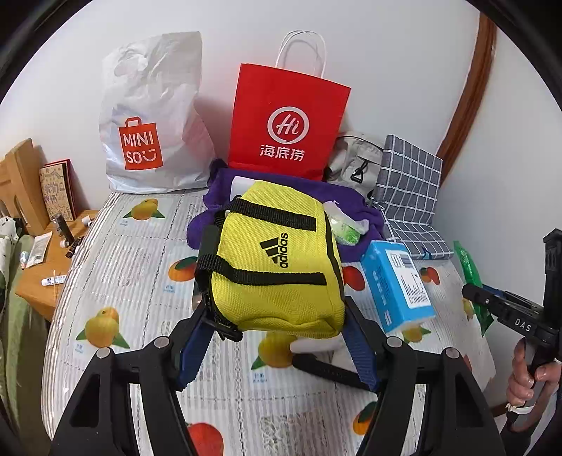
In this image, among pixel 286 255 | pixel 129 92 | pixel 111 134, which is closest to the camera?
pixel 286 255

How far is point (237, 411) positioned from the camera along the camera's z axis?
19.0cm

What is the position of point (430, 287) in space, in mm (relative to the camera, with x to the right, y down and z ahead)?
(346, 99, 392)

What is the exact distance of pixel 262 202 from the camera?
0.455ft

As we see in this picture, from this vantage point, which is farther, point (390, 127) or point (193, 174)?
point (390, 127)

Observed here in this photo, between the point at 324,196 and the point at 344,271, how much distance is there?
0.678 feet

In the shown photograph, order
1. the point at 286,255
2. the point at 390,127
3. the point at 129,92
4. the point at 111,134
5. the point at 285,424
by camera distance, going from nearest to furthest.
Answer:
the point at 286,255, the point at 285,424, the point at 129,92, the point at 111,134, the point at 390,127

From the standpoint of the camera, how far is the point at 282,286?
0.342 ft

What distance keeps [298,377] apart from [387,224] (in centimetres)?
37.5

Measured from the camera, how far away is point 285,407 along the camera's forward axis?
20.5cm

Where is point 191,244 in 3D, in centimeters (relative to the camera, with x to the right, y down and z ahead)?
(-13.6, 0.1, 32.5)

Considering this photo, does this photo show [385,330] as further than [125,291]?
Yes

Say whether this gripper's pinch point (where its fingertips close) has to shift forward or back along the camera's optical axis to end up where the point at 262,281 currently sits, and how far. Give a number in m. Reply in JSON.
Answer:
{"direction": "back", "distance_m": 0.027}

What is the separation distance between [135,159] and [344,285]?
43.9 cm

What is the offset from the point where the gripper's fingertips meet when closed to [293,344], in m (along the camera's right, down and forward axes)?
(0.020, 0.091, 0.119)

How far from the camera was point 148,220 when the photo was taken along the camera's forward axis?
0.349 m

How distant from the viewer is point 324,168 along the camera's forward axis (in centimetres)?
48.7

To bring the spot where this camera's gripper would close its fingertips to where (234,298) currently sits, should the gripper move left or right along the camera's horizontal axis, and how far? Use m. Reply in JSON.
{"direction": "left", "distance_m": 0.019}

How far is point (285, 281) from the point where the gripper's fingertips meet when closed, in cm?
2.9

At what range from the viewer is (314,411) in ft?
0.673

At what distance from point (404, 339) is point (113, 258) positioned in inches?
19.82

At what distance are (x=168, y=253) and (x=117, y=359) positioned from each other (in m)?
0.282

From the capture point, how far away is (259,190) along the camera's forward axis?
0.145m

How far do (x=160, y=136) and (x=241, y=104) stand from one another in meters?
0.168

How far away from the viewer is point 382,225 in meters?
0.437

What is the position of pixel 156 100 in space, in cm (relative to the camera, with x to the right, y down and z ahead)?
(-19.0, -22.6, 24.5)

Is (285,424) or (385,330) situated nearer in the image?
(285,424)
